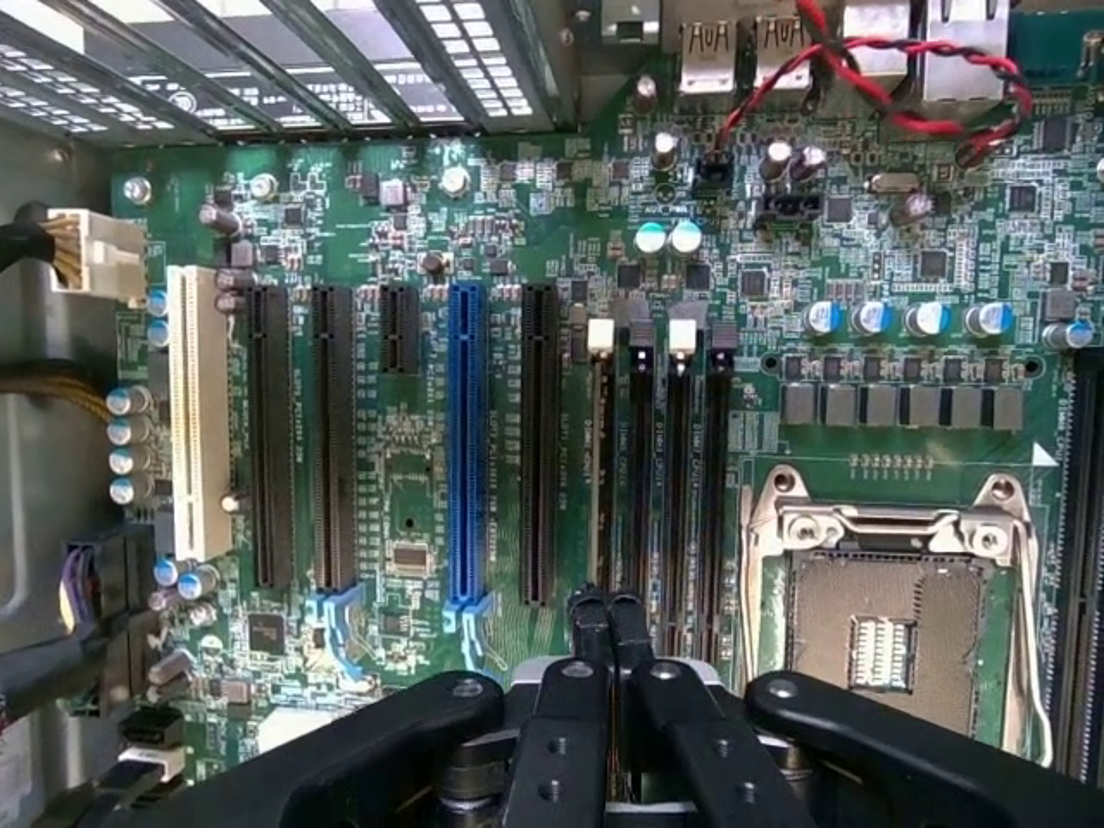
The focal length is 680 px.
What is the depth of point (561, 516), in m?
0.196
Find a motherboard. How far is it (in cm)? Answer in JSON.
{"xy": [461, 378], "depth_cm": 18.9}
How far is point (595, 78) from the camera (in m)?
0.182
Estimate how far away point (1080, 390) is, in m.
0.173
